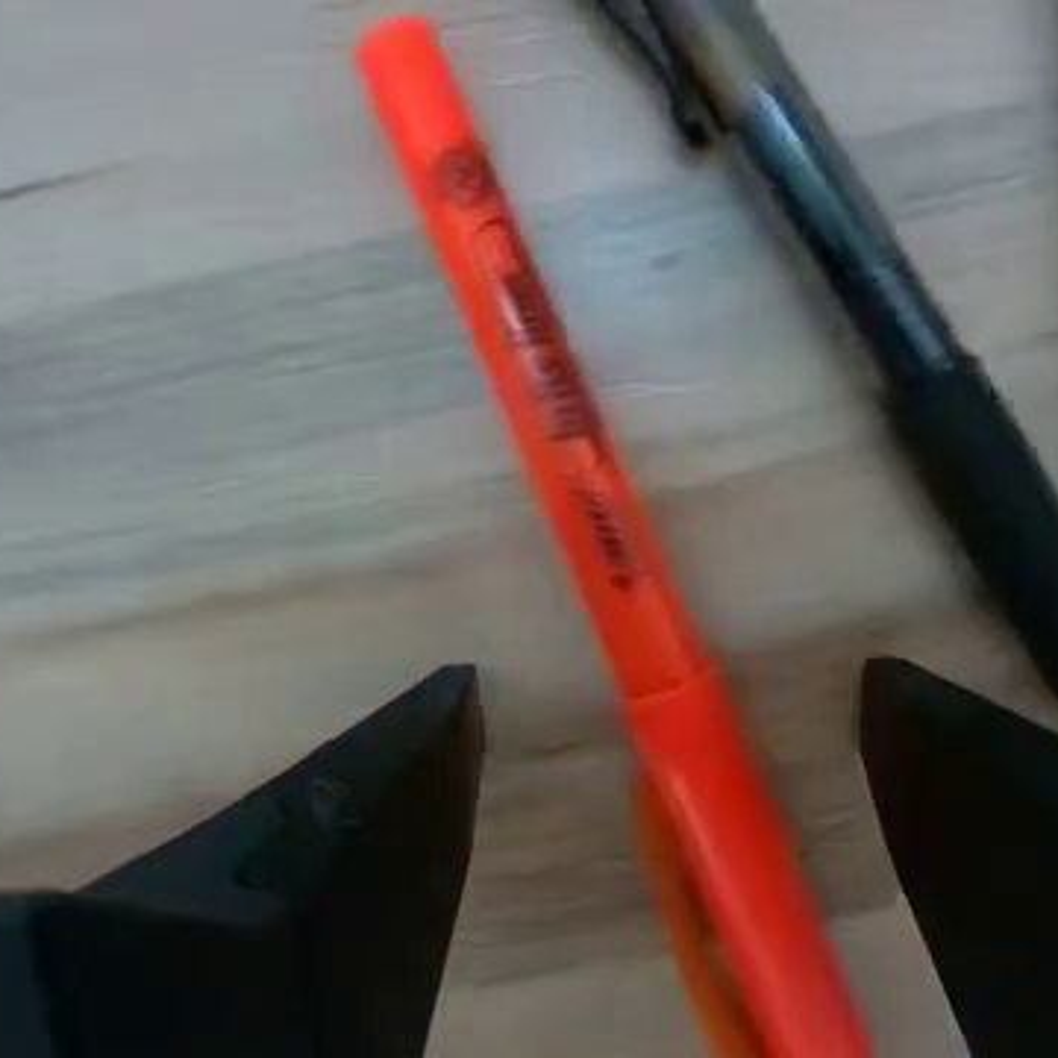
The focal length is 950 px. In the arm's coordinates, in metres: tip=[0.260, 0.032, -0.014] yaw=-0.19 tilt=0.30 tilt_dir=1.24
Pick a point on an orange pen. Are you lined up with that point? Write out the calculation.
Orange pen: pixel (568, 501)
Where the gripper would land: (664, 703)
Error right in the picture: about -0.012 m
Error up in the picture: about 0.023 m
Picture right, in the arm's axes = (cos(yaw), sin(yaw)) = (cos(-0.19), sin(-0.19)) = (0.982, -0.189)
Picture up, in the arm's axes = (-sin(yaw), cos(yaw)) = (0.189, 0.982)
Move = error right * picture right + error up * picture up = -0.012 * (0.982, -0.189) + 0.023 * (0.189, 0.982) = (-0.007, 0.025) m
Goal = tip + move = (0.260, 0.032) + (-0.007, 0.025) = (0.253, 0.057) m
Distance to move = sqrt((-0.007)^2 + 0.025^2) = 0.026 m
Lined up (within 0.02 m)? 0.026 >= 0.02, so no
